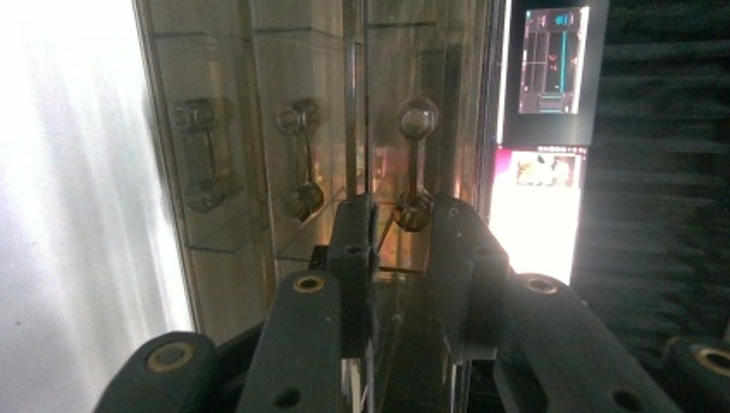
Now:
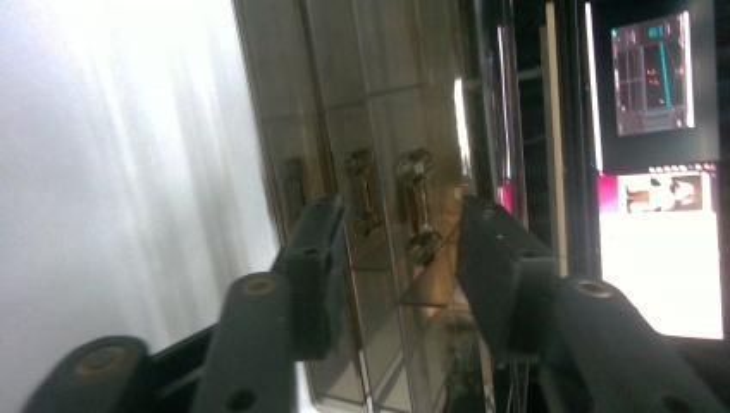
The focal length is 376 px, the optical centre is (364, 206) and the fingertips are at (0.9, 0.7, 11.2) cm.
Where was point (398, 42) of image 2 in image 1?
out of view
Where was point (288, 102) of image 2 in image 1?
[196, 16]
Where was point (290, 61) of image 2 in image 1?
out of view
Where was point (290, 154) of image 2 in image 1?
[194, 90]
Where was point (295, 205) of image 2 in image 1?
[199, 166]
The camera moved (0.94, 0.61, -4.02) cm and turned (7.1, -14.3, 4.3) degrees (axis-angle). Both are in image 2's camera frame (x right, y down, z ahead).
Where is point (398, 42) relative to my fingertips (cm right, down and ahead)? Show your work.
In image 1: out of view, so can't triangulate
Estimated depth ≈ 11.8 cm
Right of the camera = (x - centre x) · depth / focal length = (398 - 364) · 11.8 / 376 = 1.1 cm
Down from the camera = (y - centre y) · depth / focal length = (42 - 206) · 11.8 / 376 = -5.1 cm
From the fingertips = (right, down, depth) - fingertips = (1.1, -5.1, 11.8) - (0.9, 0.7, 11.2) = (0.2, -5.8, 0.6) cm
Between the fingers? no
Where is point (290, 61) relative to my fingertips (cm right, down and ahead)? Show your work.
In image 1: out of view, so can't triangulate
Estimated depth ≈ 15.9 cm
Right of the camera = (x - centre x) · depth / focal length = (290 - 364) · 15.9 / 376 = -3.1 cm
Down from the camera = (y - centre y) · depth / focal length = (61 - 206) · 15.9 / 376 = -6.1 cm
From the fingertips = (right, down, depth) - fingertips = (-3.1, -6.1, 15.9) - (0.9, 0.7, 11.2) = (-4.0, -6.8, 4.7) cm
Between the fingers? no
